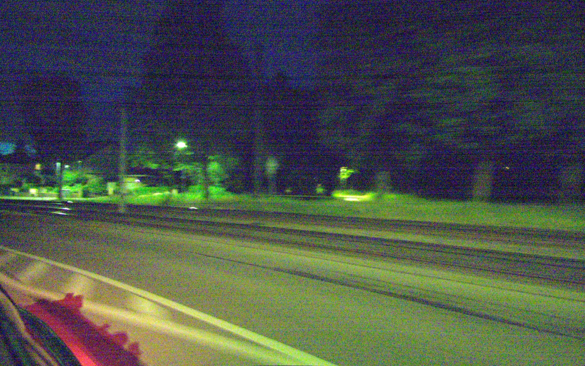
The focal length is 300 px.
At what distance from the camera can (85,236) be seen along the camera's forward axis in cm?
940

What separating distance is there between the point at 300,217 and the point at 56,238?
9.30m

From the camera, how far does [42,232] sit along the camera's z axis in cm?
1038

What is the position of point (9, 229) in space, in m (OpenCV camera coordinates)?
(-10.61, 1.74, 11.57)

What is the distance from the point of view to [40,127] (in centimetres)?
3101

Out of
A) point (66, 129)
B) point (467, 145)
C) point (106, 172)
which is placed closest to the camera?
point (467, 145)

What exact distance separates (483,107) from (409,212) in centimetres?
535

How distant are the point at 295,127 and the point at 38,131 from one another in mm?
26974

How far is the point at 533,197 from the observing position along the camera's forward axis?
845 inches

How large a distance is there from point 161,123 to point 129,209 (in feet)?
21.7

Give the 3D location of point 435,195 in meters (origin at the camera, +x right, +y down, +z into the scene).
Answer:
(12.42, 1.13, 25.65)

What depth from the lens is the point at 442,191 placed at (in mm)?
25529

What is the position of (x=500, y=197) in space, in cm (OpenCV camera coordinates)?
(1598, 110, 2283)

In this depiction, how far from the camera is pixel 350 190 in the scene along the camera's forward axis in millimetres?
59532

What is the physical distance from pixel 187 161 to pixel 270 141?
324 inches

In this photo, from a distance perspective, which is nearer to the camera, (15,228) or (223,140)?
(15,228)

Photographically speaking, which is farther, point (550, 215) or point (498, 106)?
point (498, 106)

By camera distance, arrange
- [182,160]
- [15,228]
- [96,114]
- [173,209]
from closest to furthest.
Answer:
1. [15,228]
2. [96,114]
3. [173,209]
4. [182,160]

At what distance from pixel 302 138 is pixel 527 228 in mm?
17538

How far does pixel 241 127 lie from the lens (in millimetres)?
21025

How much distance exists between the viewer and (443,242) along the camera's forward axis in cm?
856

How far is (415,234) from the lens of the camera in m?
9.96

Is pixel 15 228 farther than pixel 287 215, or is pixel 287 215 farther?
pixel 287 215
